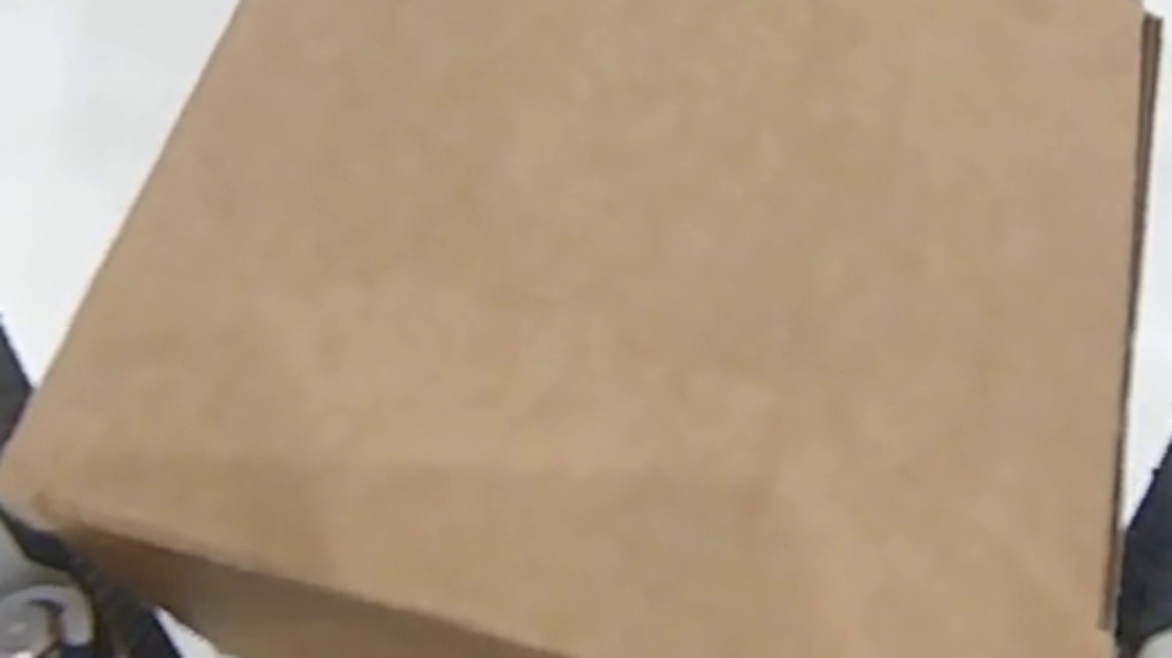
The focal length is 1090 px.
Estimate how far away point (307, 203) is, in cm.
8.0
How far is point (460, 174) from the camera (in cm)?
8.2
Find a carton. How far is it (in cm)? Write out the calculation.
Position in the image: (636, 314)
Endpoints: (169, 138), (1115, 485)
Size in pixels = √((1115 − 169)² + (485 − 138)²) = 1008 px
Real size ≈ 7.7 cm
Depth = focal length × real size ÷ size in pixels = 1090 × 7.7 ÷ 1008 = 8.3 cm
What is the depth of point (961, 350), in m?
0.083
